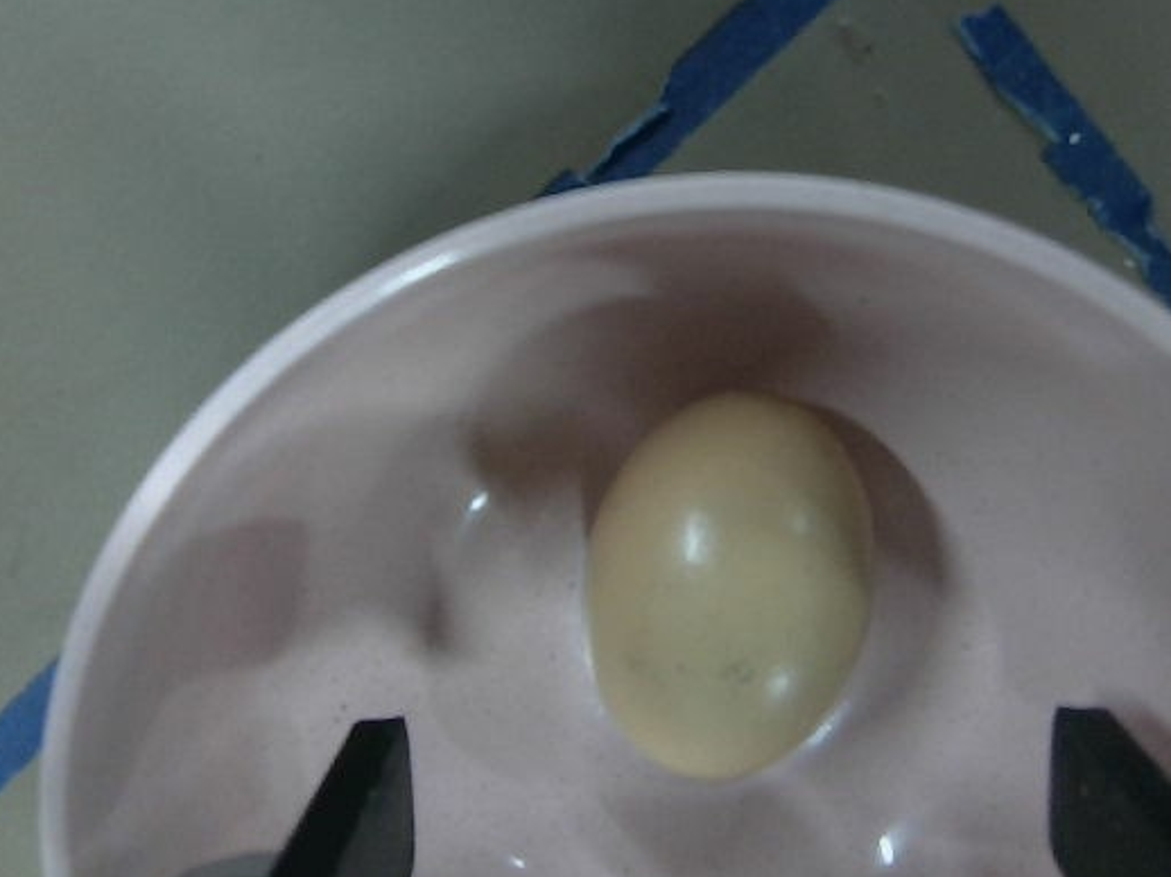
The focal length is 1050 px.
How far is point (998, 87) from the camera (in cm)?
17.0
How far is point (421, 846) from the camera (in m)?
0.173
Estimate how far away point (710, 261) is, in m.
0.145
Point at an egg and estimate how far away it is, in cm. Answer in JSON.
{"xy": [729, 563], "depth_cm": 14.6}
